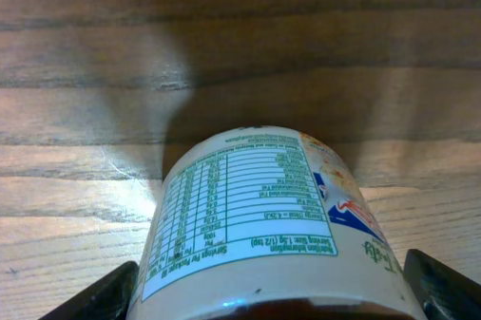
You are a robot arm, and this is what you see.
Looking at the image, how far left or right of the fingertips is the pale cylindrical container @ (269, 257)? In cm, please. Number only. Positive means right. 0.1
